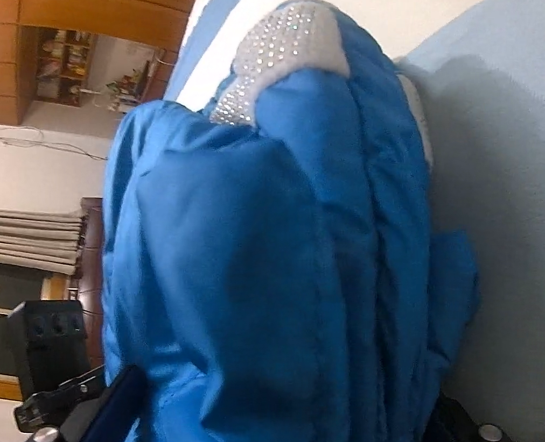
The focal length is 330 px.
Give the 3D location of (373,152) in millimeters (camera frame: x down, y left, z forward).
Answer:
(-18, -25, 79)

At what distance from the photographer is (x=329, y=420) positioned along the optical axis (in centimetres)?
6.0

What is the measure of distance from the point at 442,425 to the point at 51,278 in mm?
2778

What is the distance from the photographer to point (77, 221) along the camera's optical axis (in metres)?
2.356

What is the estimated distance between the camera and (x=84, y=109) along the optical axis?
283.1cm

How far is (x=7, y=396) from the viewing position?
1324mm

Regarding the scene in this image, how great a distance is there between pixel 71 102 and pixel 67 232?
1.473 m

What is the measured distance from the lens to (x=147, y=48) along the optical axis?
2.587 metres

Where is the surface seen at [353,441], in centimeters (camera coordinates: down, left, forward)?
(5.0, -1.9, 6.3)

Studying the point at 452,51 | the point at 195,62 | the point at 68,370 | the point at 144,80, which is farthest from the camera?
the point at 144,80

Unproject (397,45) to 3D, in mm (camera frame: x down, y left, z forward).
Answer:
(-78, -54, 123)

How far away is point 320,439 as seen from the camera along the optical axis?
5.9 cm

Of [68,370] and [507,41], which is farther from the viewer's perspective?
[68,370]

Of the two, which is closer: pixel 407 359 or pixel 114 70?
pixel 407 359

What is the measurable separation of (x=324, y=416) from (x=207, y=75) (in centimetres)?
42.5

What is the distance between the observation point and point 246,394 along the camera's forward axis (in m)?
0.061

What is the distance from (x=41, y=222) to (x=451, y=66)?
9.291ft

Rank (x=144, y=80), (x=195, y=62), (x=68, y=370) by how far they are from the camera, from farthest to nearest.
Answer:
(x=144, y=80) > (x=195, y=62) > (x=68, y=370)

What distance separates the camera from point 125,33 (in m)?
1.896

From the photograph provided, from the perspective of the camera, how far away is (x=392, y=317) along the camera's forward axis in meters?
0.070

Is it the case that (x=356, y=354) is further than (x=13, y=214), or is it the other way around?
(x=13, y=214)

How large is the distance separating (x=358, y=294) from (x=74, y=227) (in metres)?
2.775
